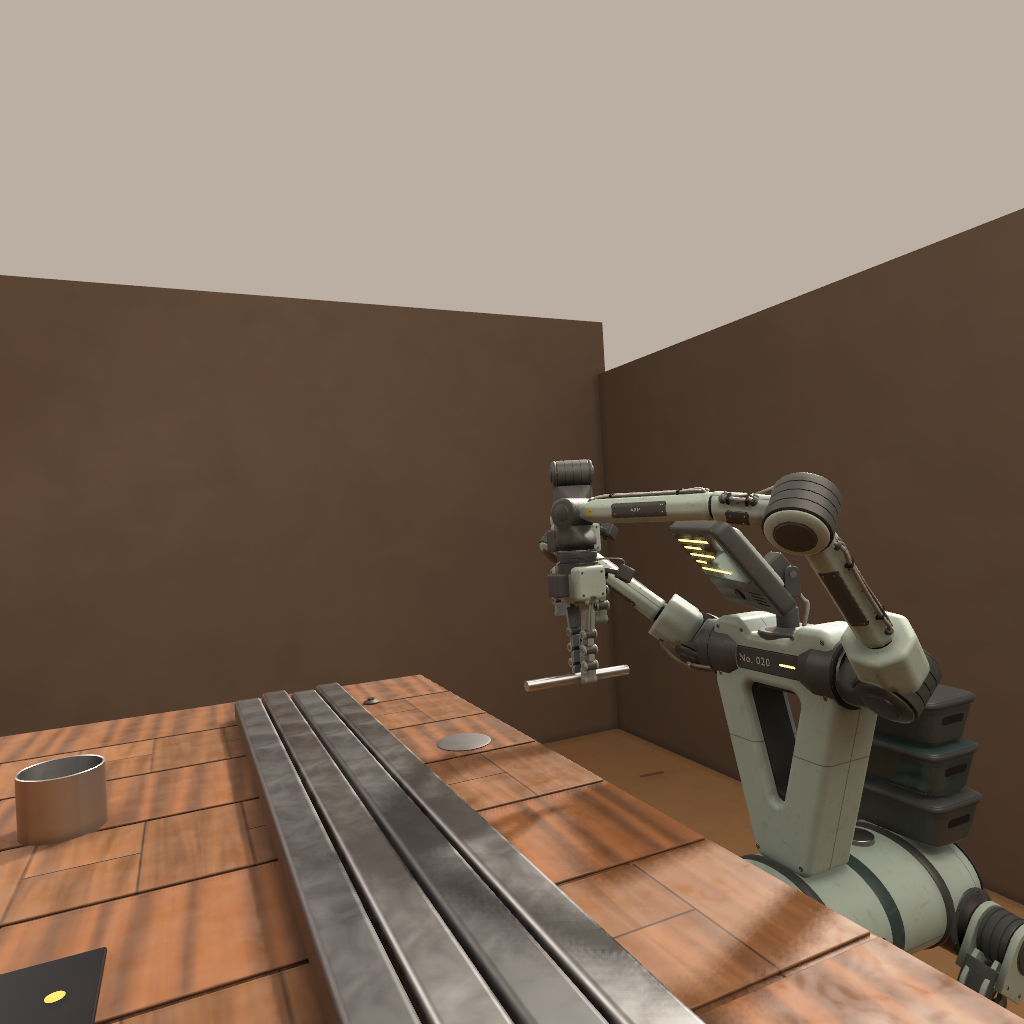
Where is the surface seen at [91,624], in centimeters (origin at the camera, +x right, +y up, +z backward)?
(-174.0, -46.5, -294.4)

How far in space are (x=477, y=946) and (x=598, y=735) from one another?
3.431 metres

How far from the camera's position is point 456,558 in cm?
363.2

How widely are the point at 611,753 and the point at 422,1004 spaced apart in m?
3.212

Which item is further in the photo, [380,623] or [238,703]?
[380,623]

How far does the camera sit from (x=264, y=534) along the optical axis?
3.243m

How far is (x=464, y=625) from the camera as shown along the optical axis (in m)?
3.638

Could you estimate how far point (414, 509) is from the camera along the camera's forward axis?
3546 millimetres

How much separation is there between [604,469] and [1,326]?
112.58 inches

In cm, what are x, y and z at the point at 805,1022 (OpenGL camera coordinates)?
(22.9, -39.9, -55.6)

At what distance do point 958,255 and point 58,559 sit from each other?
3433 millimetres

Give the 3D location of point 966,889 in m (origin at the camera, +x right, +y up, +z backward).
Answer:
(0.794, -0.660, -1.243)

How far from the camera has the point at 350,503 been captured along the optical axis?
341.3cm

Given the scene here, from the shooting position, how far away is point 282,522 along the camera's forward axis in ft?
10.753

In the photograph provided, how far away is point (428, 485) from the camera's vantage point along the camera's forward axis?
11.749 feet

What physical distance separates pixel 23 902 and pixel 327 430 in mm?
2717

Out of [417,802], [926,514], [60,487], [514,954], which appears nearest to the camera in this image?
[514,954]

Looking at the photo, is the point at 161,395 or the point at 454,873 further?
the point at 161,395

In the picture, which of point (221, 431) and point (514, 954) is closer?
point (514, 954)

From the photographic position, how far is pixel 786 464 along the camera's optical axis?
2812 mm

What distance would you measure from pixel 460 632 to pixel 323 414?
1274 mm

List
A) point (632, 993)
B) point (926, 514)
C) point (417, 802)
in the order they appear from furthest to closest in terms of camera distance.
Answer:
point (926, 514)
point (417, 802)
point (632, 993)

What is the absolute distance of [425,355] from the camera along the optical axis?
3.597 m
